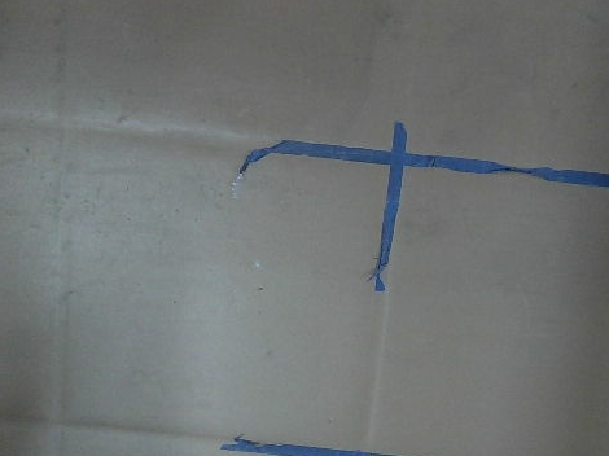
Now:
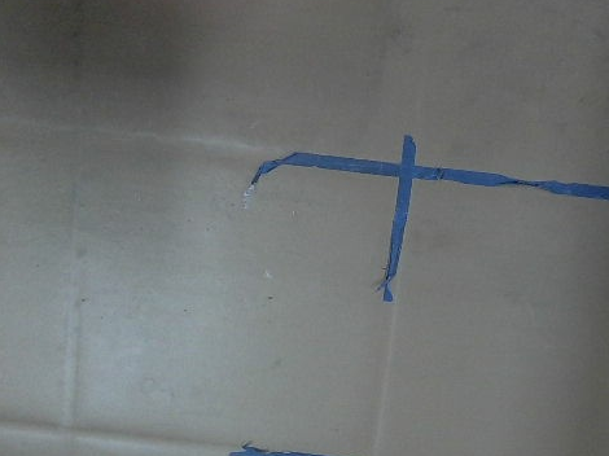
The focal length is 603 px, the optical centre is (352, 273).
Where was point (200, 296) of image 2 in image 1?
[189, 287]
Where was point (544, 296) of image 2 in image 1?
[538, 284]
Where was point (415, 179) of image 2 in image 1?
[406, 167]
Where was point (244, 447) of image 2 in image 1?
[236, 440]
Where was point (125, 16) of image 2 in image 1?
[108, 2]
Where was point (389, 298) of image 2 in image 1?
[381, 288]
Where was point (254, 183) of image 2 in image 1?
[243, 172]
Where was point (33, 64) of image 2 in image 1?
[15, 52]
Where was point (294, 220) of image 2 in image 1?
[284, 210]
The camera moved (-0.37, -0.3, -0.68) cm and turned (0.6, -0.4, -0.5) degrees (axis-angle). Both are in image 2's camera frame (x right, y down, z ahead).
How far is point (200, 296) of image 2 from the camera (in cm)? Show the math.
Same point in image 1: (189, 287)
Lens distortion: small
With the camera's turn undone = (189, 287) rotated by (-0.6, 0.4, 0.5) degrees = (193, 292)
Shift in x = 193 − 200 = -7 px, too small to triangulate
Estimated depth ≈ 47.7 cm
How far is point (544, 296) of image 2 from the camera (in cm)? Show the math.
Same point in image 1: (538, 284)
Lens distortion: small
With the camera's turn undone = (538, 284) rotated by (-0.6, 0.4, 0.5) degrees = (543, 292)
Shift in y = 292 − 296 = -4 px, too small to triangulate
Estimated depth ≈ 47.5 cm
